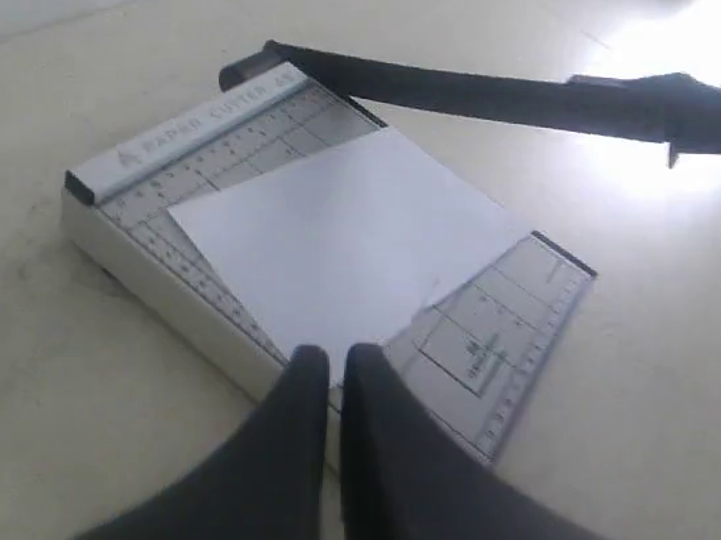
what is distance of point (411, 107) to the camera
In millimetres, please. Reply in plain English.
The depth of point (411, 107) is 385 millimetres.

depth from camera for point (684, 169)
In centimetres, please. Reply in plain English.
Point (684, 169) sits 54.8 centimetres from the camera.

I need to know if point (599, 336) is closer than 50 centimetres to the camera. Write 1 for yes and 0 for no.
1

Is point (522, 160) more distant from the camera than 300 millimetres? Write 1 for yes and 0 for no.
1

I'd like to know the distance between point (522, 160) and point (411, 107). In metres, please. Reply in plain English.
As the crow flies, point (522, 160) to point (411, 107) is 0.136 metres.

